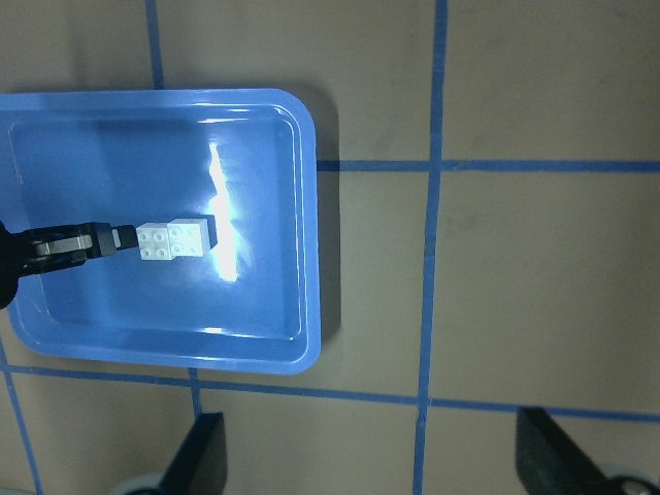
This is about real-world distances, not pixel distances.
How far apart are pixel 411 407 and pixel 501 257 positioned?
0.182m

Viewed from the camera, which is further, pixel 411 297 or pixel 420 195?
pixel 411 297

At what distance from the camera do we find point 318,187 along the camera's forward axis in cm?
43.2

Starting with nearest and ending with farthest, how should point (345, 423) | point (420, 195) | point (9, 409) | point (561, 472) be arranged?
point (561, 472) < point (420, 195) < point (345, 423) < point (9, 409)

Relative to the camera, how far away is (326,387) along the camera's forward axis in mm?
497

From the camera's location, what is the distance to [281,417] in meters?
0.518

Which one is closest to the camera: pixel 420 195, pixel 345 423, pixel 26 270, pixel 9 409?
pixel 26 270

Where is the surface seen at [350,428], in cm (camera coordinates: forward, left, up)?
(50.8, -1.5, -19.6)

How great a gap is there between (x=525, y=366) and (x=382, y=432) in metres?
0.163

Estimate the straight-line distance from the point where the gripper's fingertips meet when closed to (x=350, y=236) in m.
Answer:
0.289

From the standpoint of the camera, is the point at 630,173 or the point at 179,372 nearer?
the point at 630,173

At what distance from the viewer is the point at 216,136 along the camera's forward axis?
431 mm

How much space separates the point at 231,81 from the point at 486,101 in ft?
0.709

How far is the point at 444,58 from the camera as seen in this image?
382 mm

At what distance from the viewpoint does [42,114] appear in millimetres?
446

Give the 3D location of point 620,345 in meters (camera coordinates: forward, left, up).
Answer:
(0.432, -0.259, -0.093)

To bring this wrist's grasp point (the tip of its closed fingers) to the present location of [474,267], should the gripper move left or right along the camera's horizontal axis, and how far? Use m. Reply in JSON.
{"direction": "right", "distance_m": 0.115}

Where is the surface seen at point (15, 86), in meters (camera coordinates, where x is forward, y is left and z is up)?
(0.448, 0.303, 0.150)

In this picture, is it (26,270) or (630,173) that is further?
(630,173)

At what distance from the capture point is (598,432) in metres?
0.463

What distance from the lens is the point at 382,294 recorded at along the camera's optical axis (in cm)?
45.4

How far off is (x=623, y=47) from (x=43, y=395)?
27.00 inches

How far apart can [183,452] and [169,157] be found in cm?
36.9

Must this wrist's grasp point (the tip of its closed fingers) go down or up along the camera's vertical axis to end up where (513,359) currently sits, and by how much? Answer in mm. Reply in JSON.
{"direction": "down", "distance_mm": 50}

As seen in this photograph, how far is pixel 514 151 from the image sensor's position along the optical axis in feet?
1.295

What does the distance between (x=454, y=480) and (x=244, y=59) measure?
1.538ft

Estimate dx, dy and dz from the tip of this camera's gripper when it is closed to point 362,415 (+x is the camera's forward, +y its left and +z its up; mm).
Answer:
(341, -17, -119)
